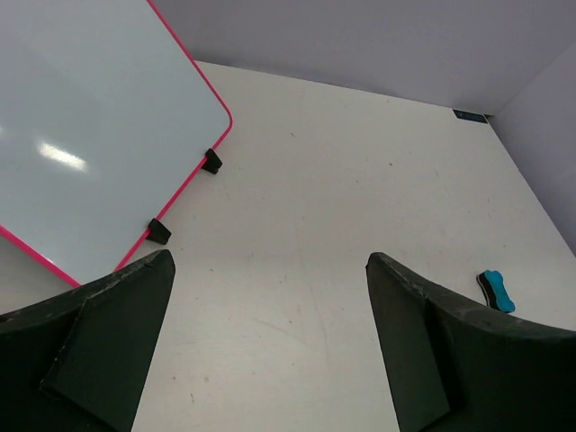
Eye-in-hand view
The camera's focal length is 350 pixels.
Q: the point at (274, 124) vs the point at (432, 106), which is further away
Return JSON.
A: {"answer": "point at (432, 106)"}
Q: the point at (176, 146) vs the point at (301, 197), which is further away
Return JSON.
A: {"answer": "point at (301, 197)"}
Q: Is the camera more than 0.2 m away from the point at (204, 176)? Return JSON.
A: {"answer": true}
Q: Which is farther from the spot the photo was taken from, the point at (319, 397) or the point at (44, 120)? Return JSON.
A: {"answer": "point at (319, 397)"}
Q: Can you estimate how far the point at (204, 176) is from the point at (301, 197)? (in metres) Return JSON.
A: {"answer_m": 0.156}
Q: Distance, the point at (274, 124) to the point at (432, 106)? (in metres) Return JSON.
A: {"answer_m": 0.456}
